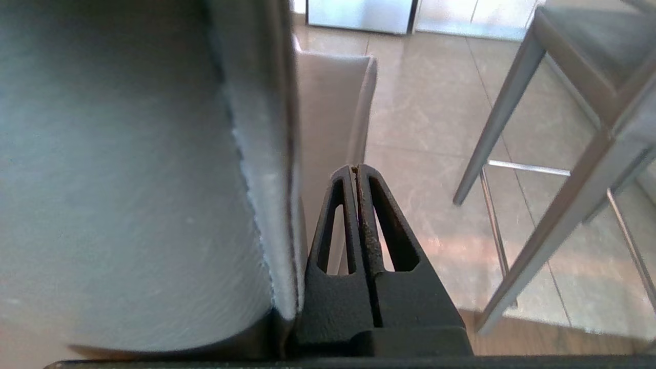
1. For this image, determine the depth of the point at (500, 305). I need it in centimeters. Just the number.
71.0
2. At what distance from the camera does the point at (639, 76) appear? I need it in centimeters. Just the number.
42.1
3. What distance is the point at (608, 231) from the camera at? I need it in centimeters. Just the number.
103.0
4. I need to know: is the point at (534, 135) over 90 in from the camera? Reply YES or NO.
NO
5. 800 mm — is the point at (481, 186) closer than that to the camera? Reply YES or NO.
NO
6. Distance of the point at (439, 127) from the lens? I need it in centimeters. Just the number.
137.1
